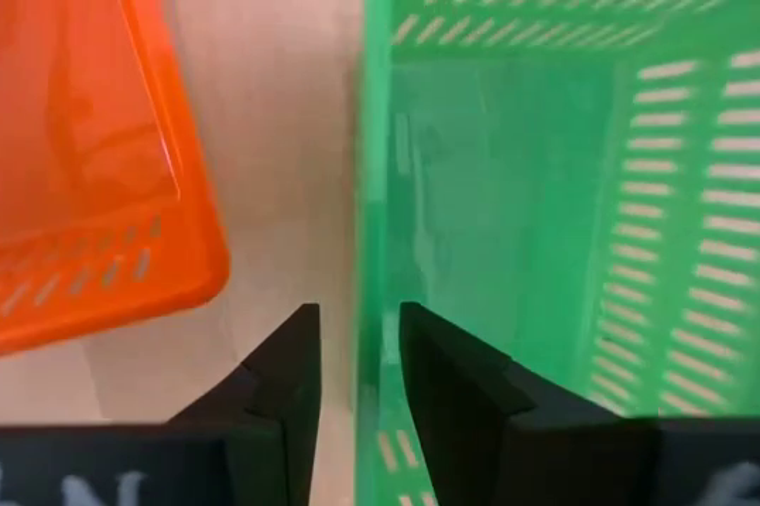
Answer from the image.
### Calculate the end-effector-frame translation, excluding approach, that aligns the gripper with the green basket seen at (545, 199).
7.0 centimeters to the right; 1.7 centimeters up.

